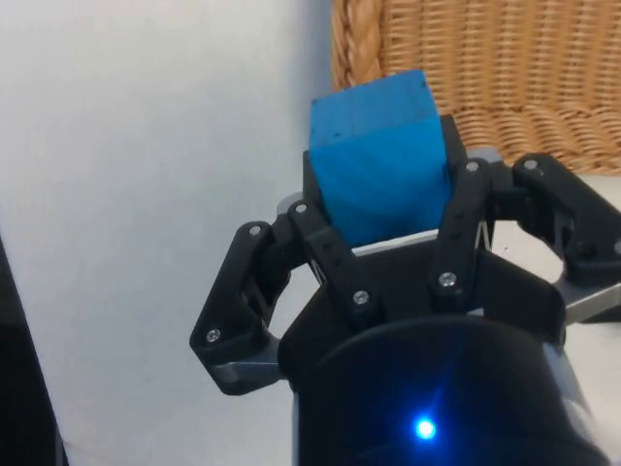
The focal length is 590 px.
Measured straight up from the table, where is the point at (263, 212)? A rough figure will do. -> 0 mm
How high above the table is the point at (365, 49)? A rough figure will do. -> 39 mm
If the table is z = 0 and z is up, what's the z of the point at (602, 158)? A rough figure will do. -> 42 mm
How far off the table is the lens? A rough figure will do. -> 433 mm
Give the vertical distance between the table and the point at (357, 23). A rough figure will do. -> 56 mm
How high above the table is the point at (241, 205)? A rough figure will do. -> 0 mm
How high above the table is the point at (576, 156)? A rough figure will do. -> 39 mm
